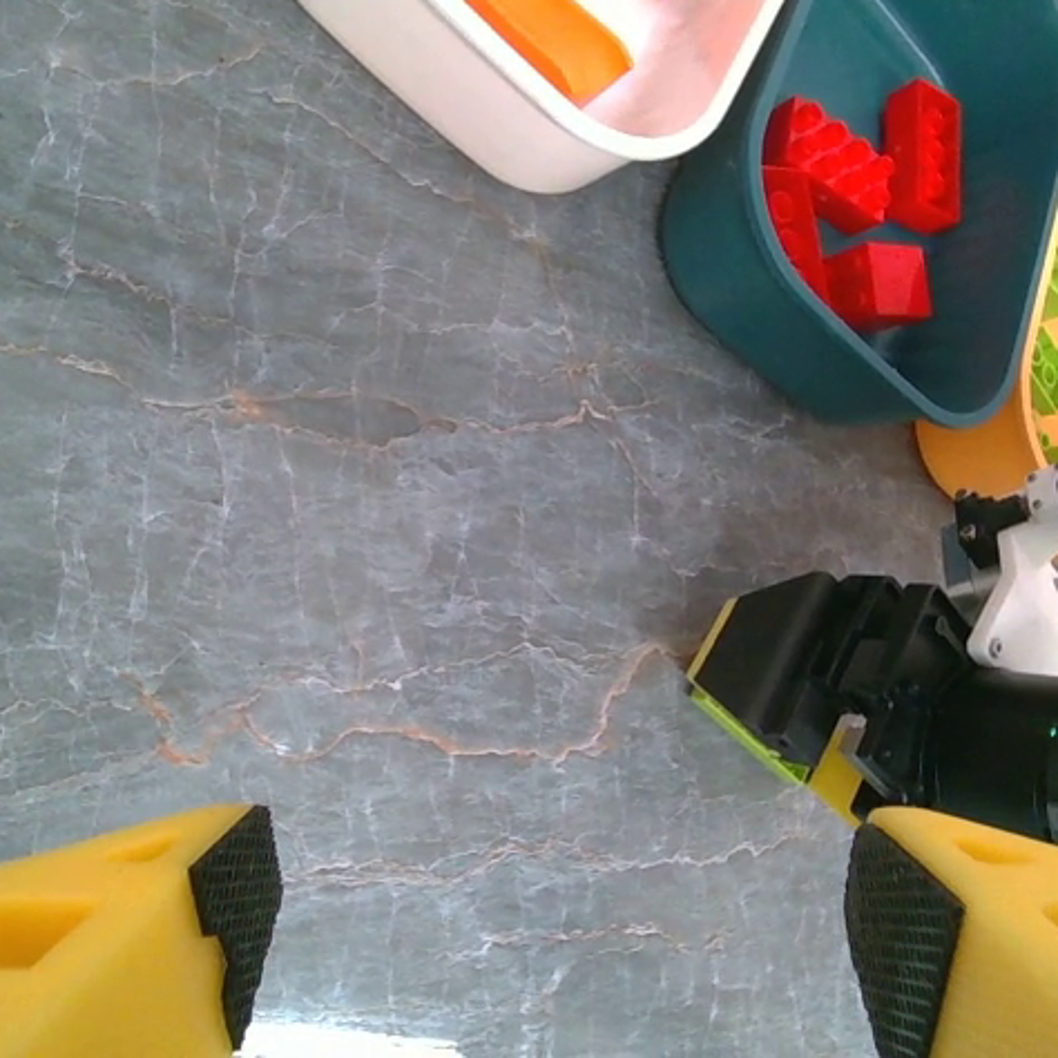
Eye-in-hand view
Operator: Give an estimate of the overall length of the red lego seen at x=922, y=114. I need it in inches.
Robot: 2.8
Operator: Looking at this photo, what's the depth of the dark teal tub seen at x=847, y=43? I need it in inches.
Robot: 16.7
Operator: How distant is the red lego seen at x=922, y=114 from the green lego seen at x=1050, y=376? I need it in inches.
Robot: 6.3
